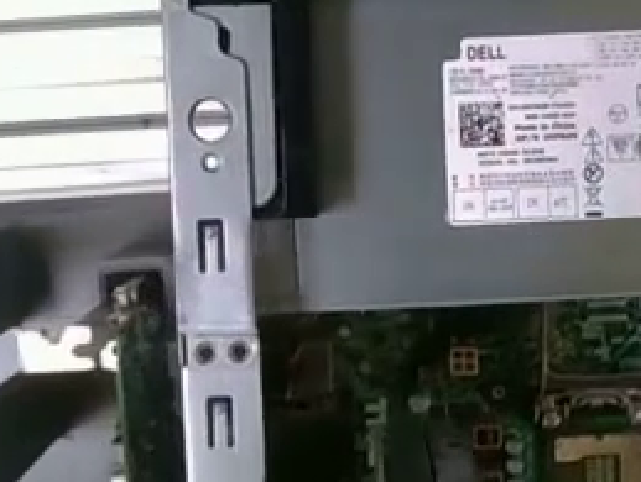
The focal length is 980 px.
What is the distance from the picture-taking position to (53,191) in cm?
38.1

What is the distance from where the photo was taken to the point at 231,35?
8.11 inches

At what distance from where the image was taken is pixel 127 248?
0.377 m

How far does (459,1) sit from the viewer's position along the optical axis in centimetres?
21.8

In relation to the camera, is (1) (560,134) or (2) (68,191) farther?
(2) (68,191)

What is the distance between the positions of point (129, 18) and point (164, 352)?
130 millimetres

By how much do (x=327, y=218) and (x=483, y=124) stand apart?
4.1 cm

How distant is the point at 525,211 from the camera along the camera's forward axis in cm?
22.2

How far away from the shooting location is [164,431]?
1.076 feet

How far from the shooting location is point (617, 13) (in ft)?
0.713

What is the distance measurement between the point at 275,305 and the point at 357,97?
51mm

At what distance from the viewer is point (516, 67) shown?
219 millimetres

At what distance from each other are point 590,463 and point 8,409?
8.35 inches

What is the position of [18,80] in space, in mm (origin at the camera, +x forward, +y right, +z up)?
(377, -116, 62)

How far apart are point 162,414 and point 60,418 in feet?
0.232

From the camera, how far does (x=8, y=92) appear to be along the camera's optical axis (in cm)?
37.7

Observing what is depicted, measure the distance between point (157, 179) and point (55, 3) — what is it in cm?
7.7

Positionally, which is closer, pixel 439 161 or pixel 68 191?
pixel 439 161

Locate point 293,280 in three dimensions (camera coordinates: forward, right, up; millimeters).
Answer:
(224, -6, -9)

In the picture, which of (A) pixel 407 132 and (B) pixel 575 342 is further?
(B) pixel 575 342

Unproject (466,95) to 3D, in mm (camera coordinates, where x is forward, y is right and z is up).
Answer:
(220, 33, 33)
